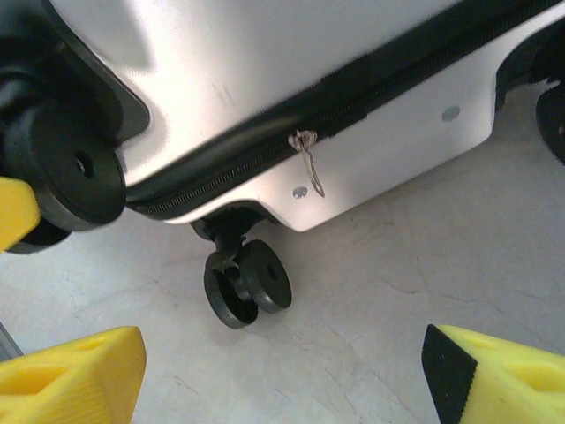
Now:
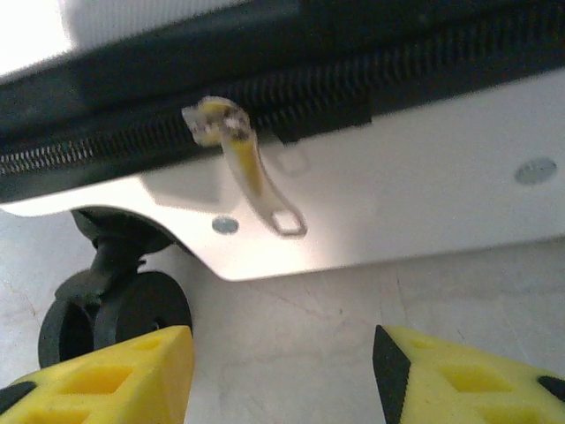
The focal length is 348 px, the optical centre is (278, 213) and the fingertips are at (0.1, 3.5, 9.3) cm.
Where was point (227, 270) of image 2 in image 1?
[300, 224]
